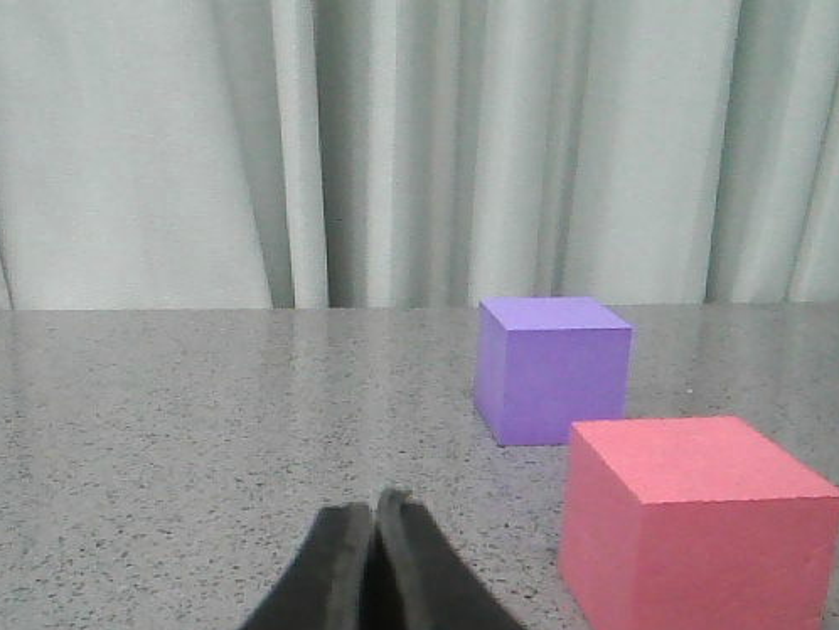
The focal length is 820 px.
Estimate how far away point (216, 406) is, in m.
0.451
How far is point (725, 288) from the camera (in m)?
0.692
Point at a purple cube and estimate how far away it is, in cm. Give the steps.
Position in the image: (555, 354)
Edge pixels: (477, 370), (627, 370)
Size in the image = 627 - 477 = 150 px
Physical size ≈ 7.7 cm
Depth = focal length × physical size / size in the image = 820 × 7.7 / 150 = 42.1 cm
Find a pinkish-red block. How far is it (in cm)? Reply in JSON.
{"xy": [700, 539], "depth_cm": 23.3}
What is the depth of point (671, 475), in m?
0.244
